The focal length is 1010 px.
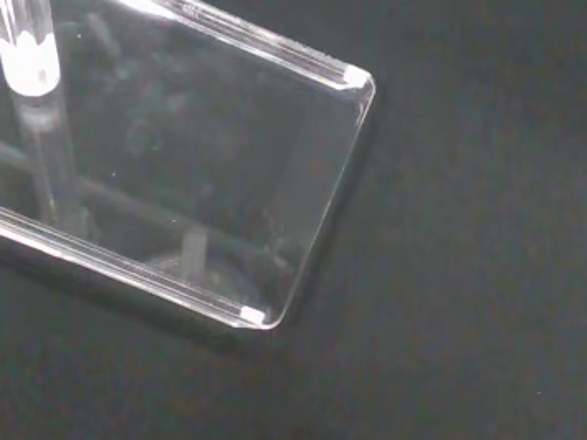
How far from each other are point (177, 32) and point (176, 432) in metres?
0.130

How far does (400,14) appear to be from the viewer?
0.353 m

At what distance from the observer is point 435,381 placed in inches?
12.08

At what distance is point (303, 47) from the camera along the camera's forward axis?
13.46 inches

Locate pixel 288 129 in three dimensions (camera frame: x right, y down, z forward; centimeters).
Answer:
(-0.2, -2.9, 33.0)

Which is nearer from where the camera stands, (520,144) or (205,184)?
(205,184)

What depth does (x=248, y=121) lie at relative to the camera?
329mm

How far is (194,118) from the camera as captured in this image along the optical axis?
326mm

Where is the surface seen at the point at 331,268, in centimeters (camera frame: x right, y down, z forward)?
(1.2, 1.5, 31.5)

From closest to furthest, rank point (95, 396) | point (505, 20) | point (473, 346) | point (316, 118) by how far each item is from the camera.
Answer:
1. point (95, 396)
2. point (473, 346)
3. point (316, 118)
4. point (505, 20)

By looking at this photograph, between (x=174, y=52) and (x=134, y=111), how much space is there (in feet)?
0.083

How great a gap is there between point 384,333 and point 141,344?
0.073m

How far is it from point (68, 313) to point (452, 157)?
132 millimetres

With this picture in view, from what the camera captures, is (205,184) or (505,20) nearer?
(205,184)

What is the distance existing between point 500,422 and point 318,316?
0.210 feet

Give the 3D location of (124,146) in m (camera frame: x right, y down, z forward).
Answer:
(-0.052, -0.023, 0.319)

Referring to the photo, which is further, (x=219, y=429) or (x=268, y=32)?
(x=268, y=32)

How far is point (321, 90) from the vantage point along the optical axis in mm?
336

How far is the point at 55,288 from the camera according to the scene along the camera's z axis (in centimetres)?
30.2

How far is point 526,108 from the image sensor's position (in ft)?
1.136

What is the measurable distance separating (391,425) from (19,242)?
122 millimetres

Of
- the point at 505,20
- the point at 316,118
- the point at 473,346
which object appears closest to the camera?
the point at 473,346

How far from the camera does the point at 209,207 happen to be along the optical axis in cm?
31.6
